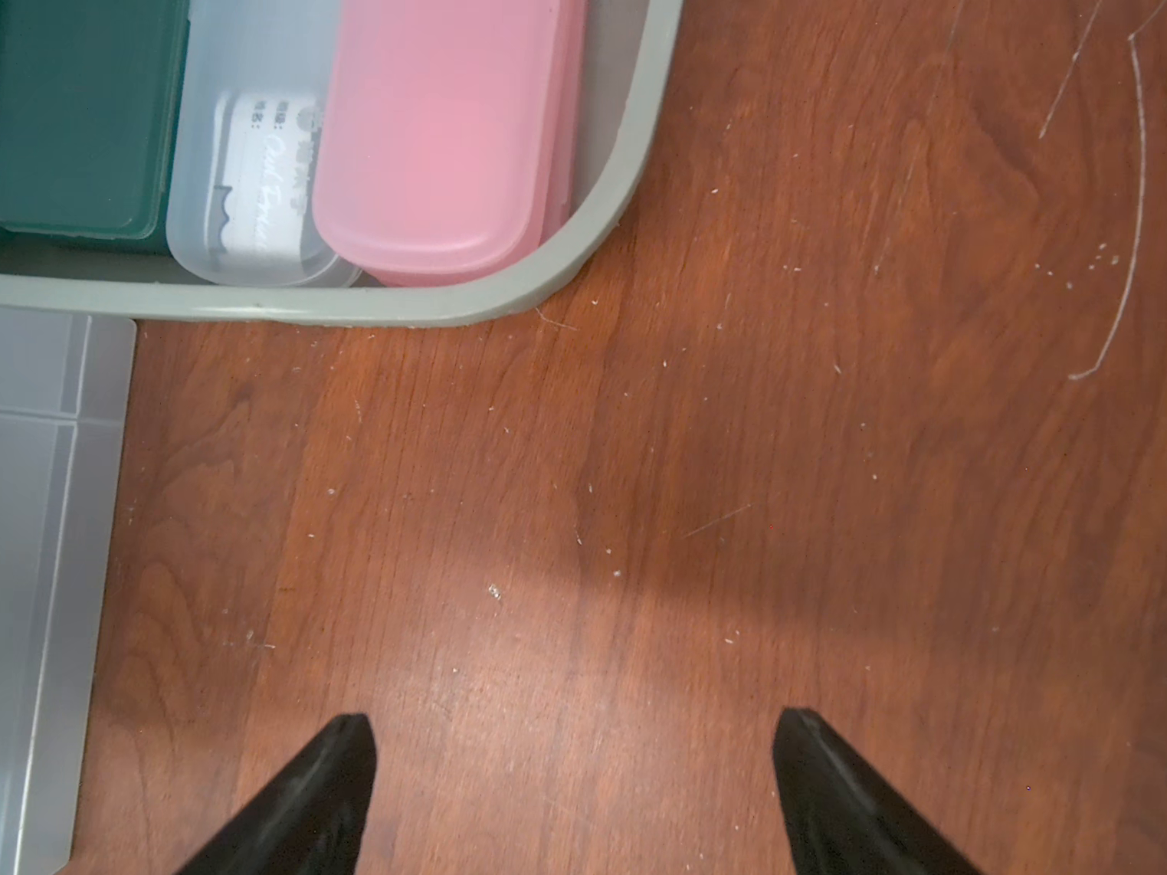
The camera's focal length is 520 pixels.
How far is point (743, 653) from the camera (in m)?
0.185
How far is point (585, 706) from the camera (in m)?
0.188
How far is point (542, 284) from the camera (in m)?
0.132
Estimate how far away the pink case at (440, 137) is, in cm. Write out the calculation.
Actual span ≈ 7.8 cm
Edge pixels: (323, 129), (574, 148)
Span in the image = sqrt((574 - 323)^2 + (148 - 129)^2) = 252 px
Distance = focal length * actual span / span in the image = 520 * 7.8 / 252 = 16.1 cm
